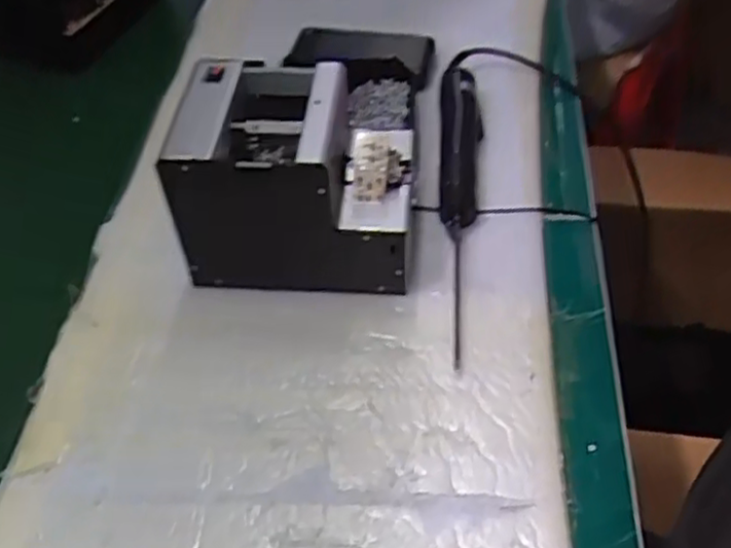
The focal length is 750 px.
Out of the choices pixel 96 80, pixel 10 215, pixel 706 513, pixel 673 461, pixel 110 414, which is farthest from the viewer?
pixel 10 215

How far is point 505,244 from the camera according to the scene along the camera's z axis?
25.46 inches

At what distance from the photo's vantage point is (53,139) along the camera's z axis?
113.8cm

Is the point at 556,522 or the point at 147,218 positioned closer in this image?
the point at 556,522

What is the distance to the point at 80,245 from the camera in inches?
55.94

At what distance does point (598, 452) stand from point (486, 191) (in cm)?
25.6

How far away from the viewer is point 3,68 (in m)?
1.013

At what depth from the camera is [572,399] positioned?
0.553 meters

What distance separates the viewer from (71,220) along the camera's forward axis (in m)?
1.343

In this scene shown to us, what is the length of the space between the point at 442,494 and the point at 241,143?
0.311 m

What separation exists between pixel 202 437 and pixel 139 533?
0.247 feet

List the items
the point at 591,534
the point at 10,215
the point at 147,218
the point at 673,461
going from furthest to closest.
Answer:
the point at 10,215
the point at 673,461
the point at 147,218
the point at 591,534

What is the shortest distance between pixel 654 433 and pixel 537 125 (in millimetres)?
380

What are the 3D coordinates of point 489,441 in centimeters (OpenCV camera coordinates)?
(8.7, 11.7, 52.4)

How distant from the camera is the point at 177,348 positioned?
591 millimetres

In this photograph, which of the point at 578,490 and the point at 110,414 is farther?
the point at 110,414

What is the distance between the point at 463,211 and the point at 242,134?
201 millimetres

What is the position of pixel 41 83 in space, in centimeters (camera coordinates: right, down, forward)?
(-43.8, -25.7, 101.9)

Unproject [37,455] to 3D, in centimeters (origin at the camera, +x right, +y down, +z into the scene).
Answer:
(-23.4, 13.0, 53.9)

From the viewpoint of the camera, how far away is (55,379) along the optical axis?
582mm

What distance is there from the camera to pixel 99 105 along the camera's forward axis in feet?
3.452

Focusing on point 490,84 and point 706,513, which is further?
point 490,84

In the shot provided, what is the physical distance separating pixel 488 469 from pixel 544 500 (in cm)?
4.1
